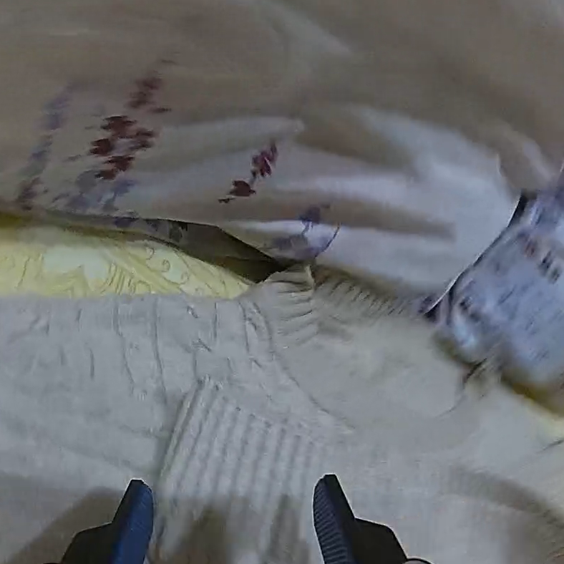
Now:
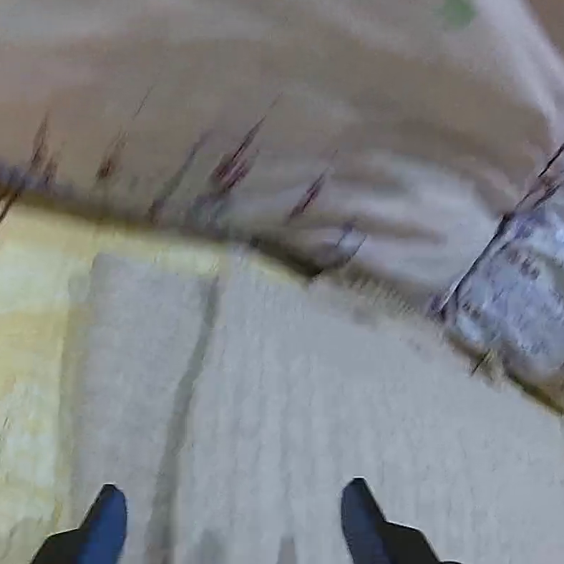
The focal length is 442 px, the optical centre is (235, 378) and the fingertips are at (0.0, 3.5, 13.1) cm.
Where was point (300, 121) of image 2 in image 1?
[233, 61]
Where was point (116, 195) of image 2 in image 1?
out of view
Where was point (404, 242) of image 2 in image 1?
[393, 233]
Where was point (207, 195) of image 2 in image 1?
[94, 175]
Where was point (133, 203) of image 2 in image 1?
out of view
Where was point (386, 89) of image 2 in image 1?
[399, 13]
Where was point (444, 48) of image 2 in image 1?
out of view
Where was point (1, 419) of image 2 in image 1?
out of view
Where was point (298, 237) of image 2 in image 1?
[241, 229]
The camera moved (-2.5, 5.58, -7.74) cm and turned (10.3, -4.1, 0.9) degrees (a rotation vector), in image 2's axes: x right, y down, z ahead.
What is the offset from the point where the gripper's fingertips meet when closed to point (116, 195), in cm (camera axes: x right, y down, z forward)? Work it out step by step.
Same point in image 1: out of view, so can't triangulate
Depth ≈ 22.3 cm
Right of the camera ≈ -6.6 cm
Down from the camera ≈ -10.1 cm
Offset = (right, down, depth) - fingertips = (-6.6, -10.1, 22.3) - (0.0, 3.5, 13.1) = (-6.6, -13.6, 9.2) cm
Between the fingers? no
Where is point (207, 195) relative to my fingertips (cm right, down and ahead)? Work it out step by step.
Same point in image 1: (94, 175)
Lens distortion: too large to triangulate
Depth ≈ 23.0 cm
Right of the camera ≈ -1.5 cm
Down from the camera ≈ -10.1 cm
Offset = (right, down, depth) - fingertips = (-1.5, -10.1, 23.0) - (0.0, 3.5, 13.1) = (-1.5, -13.6, 9.9) cm
Between the fingers? no
